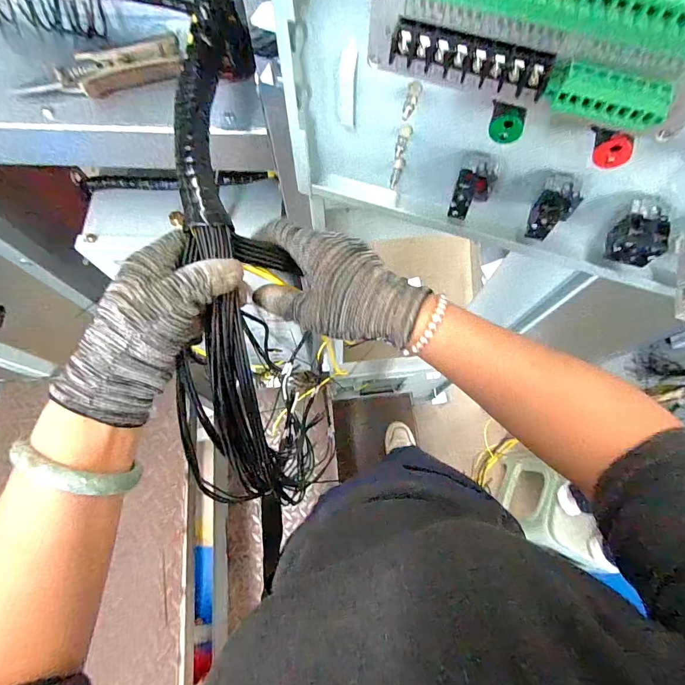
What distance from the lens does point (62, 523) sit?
0.761ft

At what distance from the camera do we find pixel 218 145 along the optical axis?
473mm

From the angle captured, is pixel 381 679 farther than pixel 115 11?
No

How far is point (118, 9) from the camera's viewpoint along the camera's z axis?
407 mm

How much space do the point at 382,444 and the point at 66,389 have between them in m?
1.26

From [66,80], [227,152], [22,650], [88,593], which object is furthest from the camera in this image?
[227,152]

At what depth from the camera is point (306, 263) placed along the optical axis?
0.28 metres

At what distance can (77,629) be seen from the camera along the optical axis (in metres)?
0.25

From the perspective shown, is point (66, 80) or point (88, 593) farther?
point (66, 80)

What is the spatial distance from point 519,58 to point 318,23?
0.523 feet

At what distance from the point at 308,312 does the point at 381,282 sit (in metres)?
0.06

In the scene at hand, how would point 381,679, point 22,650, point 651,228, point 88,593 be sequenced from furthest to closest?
point 651,228 → point 88,593 → point 22,650 → point 381,679

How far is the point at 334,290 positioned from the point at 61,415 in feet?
0.59

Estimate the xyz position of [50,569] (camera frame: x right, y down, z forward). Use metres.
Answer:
(-0.170, 0.132, 0.229)

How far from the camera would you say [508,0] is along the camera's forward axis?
5.45 inches

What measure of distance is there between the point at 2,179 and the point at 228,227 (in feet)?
1.60

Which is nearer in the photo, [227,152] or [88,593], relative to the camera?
[88,593]

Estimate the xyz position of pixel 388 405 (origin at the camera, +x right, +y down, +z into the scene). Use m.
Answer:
(0.168, 0.227, 1.414)

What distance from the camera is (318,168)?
37.6cm

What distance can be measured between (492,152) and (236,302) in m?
0.23

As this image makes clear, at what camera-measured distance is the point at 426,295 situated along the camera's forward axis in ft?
0.90

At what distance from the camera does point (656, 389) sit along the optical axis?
1.08 meters

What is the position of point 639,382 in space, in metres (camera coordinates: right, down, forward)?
(0.833, 0.112, 1.085)
